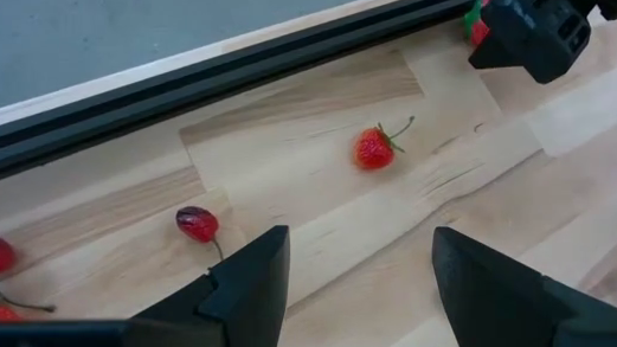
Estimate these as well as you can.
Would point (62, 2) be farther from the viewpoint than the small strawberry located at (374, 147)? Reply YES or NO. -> YES
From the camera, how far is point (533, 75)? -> 21.2 cm
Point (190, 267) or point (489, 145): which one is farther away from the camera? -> point (489, 145)
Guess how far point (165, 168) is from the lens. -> 23.5 cm
